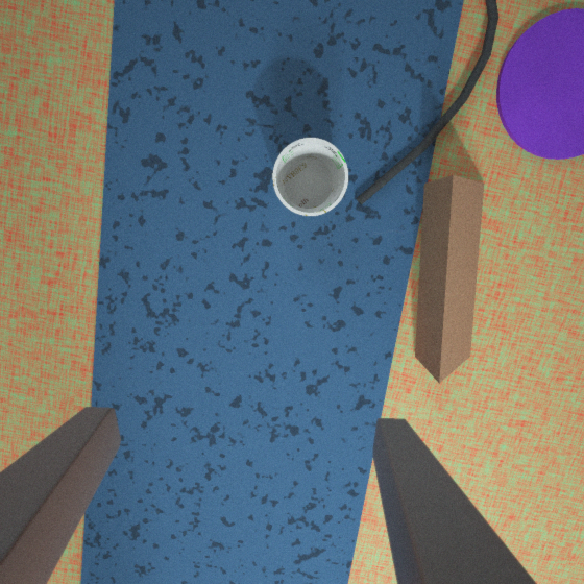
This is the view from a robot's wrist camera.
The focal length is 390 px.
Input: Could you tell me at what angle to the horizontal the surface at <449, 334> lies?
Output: 50 degrees.
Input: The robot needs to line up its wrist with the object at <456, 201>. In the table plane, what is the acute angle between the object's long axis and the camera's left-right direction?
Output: 90 degrees.
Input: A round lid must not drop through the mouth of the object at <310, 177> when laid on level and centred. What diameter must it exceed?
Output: 4.1 cm.
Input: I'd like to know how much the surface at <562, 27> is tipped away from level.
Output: 0 degrees.
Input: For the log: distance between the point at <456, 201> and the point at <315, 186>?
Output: 9.2 cm.
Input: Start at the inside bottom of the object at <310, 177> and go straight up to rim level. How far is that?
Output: 3.8 cm.
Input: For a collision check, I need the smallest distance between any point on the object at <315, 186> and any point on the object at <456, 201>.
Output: 5.9 cm.
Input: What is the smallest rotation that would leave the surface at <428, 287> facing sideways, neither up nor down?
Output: 0 degrees.
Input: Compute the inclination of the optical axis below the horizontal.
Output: 80 degrees.
